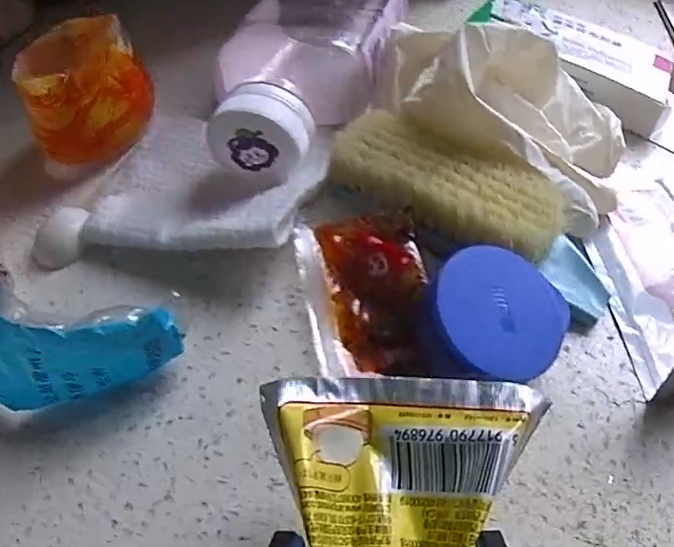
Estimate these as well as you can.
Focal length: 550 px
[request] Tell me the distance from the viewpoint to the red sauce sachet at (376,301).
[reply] 17.8 centimetres.
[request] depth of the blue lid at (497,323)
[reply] 15.3 centimetres.
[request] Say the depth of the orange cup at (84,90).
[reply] 21.3 centimetres.
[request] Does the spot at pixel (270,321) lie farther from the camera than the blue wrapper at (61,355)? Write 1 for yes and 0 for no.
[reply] 1
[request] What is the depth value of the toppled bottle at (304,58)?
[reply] 21.0 centimetres.
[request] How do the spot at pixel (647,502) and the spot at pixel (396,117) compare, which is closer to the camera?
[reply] The spot at pixel (647,502).
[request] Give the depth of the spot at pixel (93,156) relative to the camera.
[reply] 23.6 centimetres.
